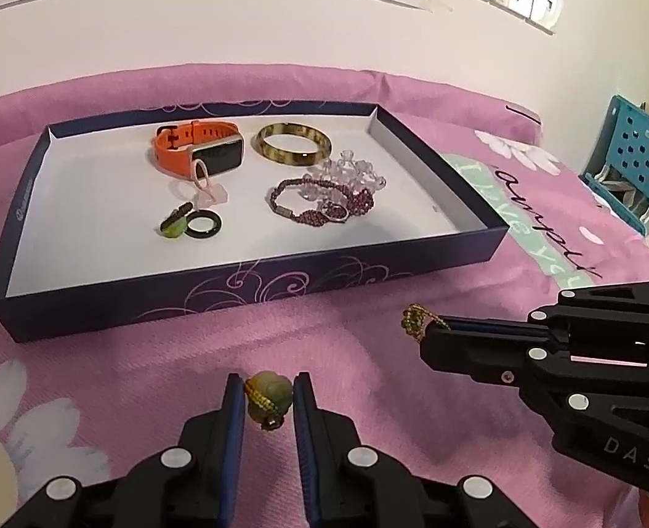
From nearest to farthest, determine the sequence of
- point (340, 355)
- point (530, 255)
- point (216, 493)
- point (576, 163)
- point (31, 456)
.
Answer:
point (216, 493)
point (31, 456)
point (340, 355)
point (530, 255)
point (576, 163)

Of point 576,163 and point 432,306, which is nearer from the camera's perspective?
point 432,306

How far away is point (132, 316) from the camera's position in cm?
15.4

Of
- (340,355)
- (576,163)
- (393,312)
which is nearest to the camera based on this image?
(340,355)

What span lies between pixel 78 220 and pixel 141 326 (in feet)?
0.309

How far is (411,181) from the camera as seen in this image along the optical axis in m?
0.308

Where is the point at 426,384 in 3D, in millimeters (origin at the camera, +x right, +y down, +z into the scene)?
(50, 56, 172)

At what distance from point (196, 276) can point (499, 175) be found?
32.3 centimetres

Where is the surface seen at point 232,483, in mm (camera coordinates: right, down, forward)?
(-20, 50, 74)

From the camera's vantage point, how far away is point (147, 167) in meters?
0.246

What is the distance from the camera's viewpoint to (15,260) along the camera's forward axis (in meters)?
0.147

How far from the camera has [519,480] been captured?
142 mm

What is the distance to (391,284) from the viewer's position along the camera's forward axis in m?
0.215

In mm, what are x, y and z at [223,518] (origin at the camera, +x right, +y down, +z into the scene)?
(-19, 52, 63)

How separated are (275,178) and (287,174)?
0.011m

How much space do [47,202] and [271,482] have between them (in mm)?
220

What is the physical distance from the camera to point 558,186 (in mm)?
404

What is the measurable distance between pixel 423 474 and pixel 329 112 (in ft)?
0.980

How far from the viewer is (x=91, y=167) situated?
0.773ft

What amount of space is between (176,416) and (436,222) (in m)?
0.219

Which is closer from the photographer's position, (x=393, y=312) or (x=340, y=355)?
(x=340, y=355)

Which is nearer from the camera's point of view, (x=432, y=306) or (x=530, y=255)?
(x=432, y=306)

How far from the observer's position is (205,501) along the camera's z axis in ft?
0.211
